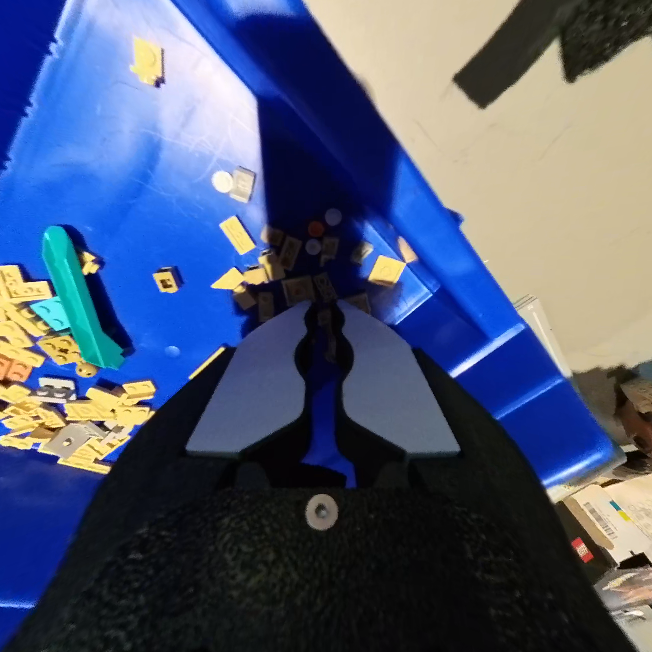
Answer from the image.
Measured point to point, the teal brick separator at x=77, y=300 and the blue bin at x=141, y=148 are 3 inches apart.
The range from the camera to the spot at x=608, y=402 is 10 inches.
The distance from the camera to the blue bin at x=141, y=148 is 4 inches.
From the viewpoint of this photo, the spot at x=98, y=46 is 4 inches away.
